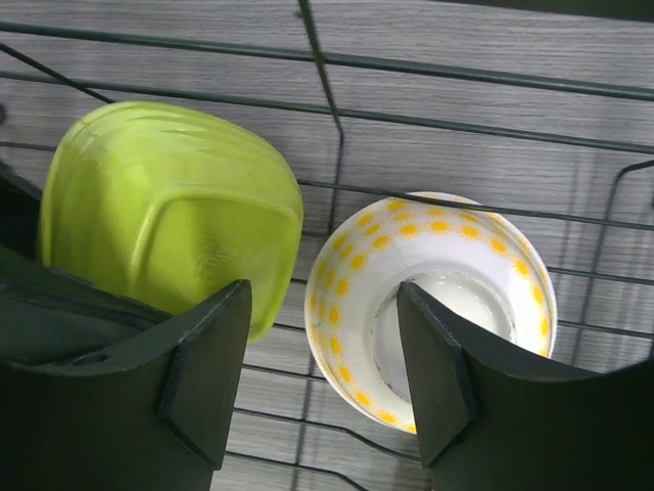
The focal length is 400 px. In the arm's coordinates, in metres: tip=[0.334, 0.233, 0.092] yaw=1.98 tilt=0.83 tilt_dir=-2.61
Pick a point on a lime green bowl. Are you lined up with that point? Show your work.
Lime green bowl: at (169, 205)
Where the gripper would land if it went straight down: (331, 282)
Gap right in the image ≈ -0.041 m
Gap up in the image ≈ 0.030 m
Image right, in the arm's axes = (cos(yaw), sin(yaw)) = (cos(1.98), sin(1.98)) = (-0.398, 0.917)
Image up, in the arm's axes = (-sin(yaw), cos(yaw)) = (-0.917, -0.398)
Move = gap right × image right + gap up × image up = -0.041 × (-0.398, 0.917) + 0.030 × (-0.917, -0.398) = (-0.011, -0.050) m
Target = tip + move = (0.334, 0.233) + (-0.011, -0.050) = (0.323, 0.183) m
Length of the move = √((-0.011)² + (-0.050)²) = 0.051 m
Lined up (within 0.02 m)? 0.051 ≥ 0.02, so no
